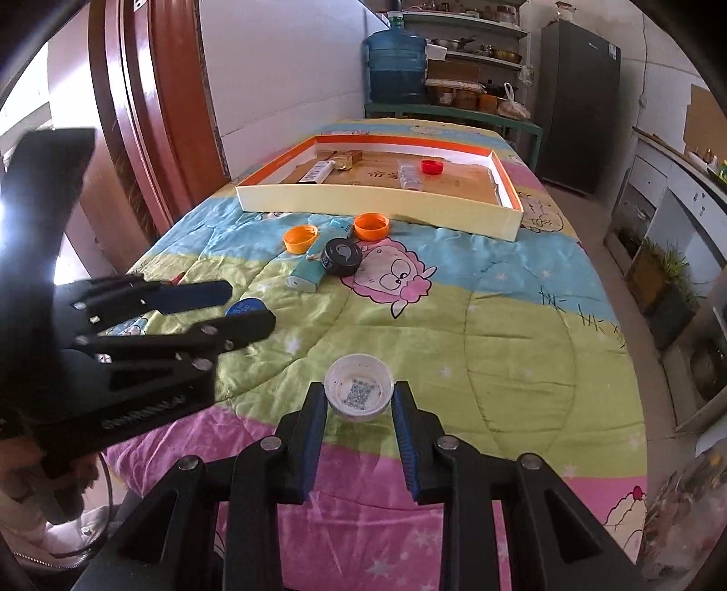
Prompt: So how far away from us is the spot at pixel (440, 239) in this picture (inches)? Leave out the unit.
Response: 9.0

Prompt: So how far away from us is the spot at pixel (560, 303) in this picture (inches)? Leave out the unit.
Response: 6.9

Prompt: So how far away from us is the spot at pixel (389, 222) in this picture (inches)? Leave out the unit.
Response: 9.7

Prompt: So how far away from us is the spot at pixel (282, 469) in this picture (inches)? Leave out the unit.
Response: 2.8

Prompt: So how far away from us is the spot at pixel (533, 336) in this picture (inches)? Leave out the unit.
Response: 6.3

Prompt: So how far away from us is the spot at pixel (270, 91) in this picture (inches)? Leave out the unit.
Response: 15.8

